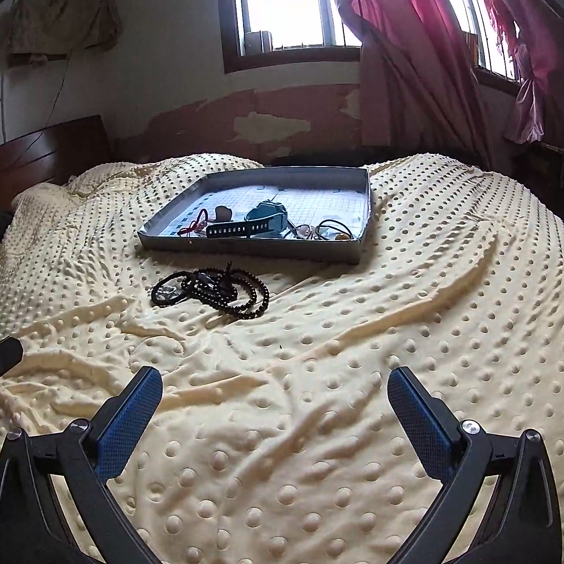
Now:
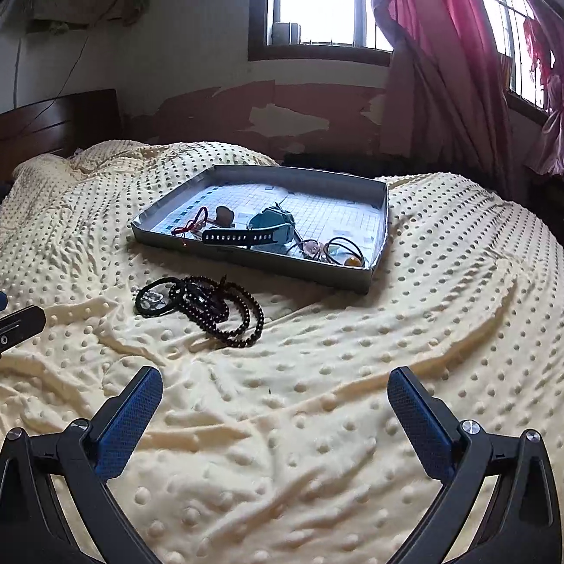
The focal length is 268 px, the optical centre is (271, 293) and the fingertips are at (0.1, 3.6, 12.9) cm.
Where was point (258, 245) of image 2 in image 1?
[257, 234]
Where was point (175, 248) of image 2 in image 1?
[181, 249]
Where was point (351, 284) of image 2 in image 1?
[343, 257]
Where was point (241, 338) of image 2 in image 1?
[250, 310]
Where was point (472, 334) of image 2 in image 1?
[458, 281]
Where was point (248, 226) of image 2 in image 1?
[245, 219]
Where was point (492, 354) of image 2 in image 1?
[480, 298]
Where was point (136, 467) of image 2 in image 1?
[165, 423]
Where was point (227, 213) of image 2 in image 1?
[225, 212]
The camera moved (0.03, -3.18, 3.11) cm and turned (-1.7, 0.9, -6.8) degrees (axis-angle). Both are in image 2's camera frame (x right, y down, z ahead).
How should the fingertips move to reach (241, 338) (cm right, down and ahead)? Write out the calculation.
Match in image 1: (250, 310)
Lens distortion: small
Without the rotation = (250, 310) rotated by (1.7, -0.9, 6.8) degrees = (244, 299)
Disparity in y = 299 - 338 = -39 px
Pixels from centre = 299 - 293 = 6 px
Depth = (focal length * move down - pixels from centre * move ahead) / disparity = (268 * (-3.18) - 6 * 3.11) / (-39) = (-852.24 - 18.66) / (-39) = -870.9 / (-39) = 22.3 cm
Right of the camera = (x - centre x) * depth / focal length = (241 - 271) * 22.3 / 268 = -2.5 cm
Down from the camera = (y - centre y) * depth / focal length = (338 - 293) * 22.3 / 268 = 3.7 cm
Offset = (right, down, depth) - fingertips = (-2.5, 3.7, 22.3) - (0.1, 3.6, 12.9) = (-2.6, 0.1, 9.4) cm
Is that point where the fingertips would close? no
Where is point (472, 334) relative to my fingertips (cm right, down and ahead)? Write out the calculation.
Match in image 1: (458, 281)
Lens distortion: too large to triangulate
Depth by eye: about 18.4 cm
Right of the camera: about 17.5 cm
Down from the camera: about 3.6 cm
Offset = (right, down, depth) - fingertips = (17.5, 3.6, 18.4) - (0.1, 3.6, 12.9) = (17.4, 0.0, 5.5) cm
Is that point where the fingertips would close? no
